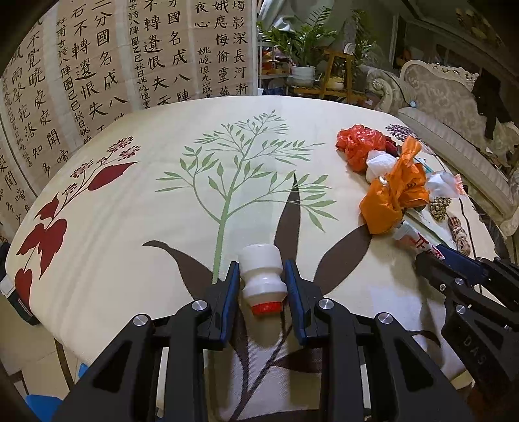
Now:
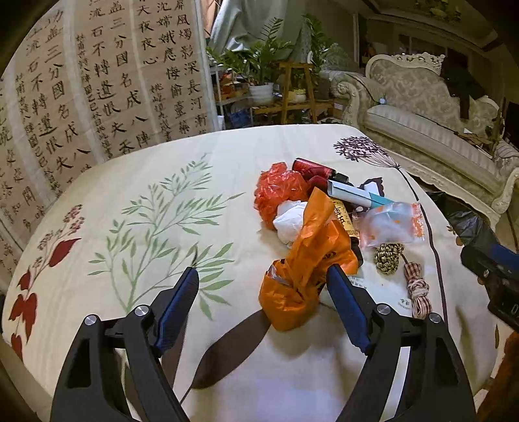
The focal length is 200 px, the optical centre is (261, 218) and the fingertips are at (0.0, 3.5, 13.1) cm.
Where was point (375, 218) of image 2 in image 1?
[431, 178]
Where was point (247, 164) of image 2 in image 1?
[320, 123]
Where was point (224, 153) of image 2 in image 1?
[294, 112]
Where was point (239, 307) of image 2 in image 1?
[344, 223]
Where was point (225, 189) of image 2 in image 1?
[306, 137]
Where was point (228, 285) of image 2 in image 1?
[332, 205]
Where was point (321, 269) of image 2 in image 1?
[406, 193]
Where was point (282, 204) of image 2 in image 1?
[371, 151]
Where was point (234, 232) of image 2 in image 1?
[325, 168]
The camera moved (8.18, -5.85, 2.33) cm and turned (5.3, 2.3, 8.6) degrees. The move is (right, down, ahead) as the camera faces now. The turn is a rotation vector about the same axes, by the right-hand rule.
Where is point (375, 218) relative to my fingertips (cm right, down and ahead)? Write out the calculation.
Match in image 1: (431, 178)
Lens distortion: too large to triangulate
Depth by eye ≈ 15.4 cm
Right of the camera ≈ 9.9 cm
Down from the camera ≈ 0.0 cm
Offset = (right, down, depth) − fingertips = (9.9, 0.0, 15.4) − (0.0, 3.5, 13.1) = (9.9, -3.5, 2.3) cm
Between the fingers? no
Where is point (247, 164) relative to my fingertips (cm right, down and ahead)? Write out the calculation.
Match in image 1: (320, 123)
Lens distortion: too large to triangulate
Depth by eye ≈ 28.8 cm
Right of the camera ≈ -2.1 cm
Down from the camera ≈ -8.0 cm
Offset = (right, down, depth) − fingertips = (-2.1, -8.0, 28.8) − (0.0, 3.5, 13.1) = (-2.1, -11.5, 15.7) cm
Between the fingers? no
